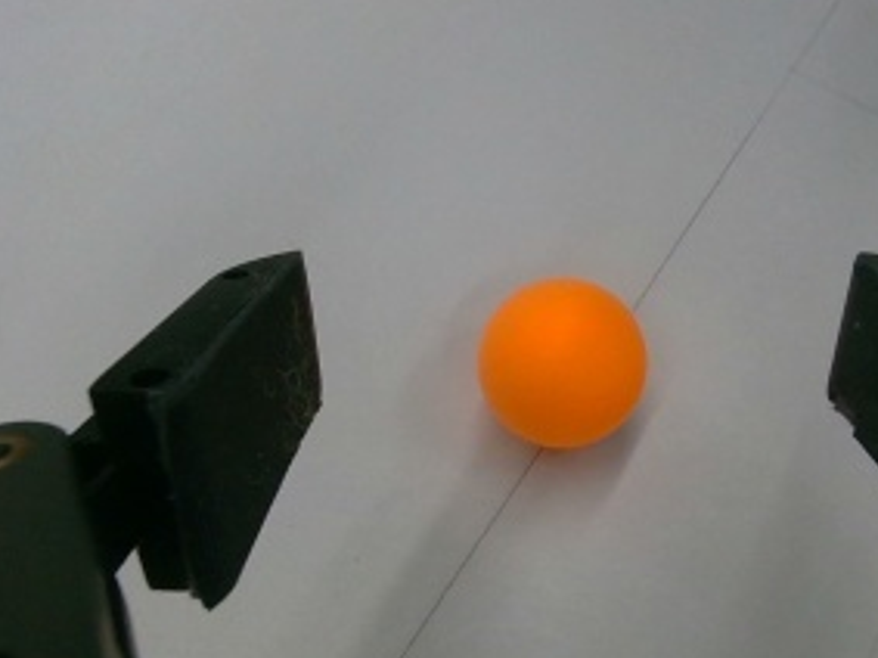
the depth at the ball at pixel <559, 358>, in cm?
About 15cm.
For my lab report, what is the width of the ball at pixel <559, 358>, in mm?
Roughly 38mm.
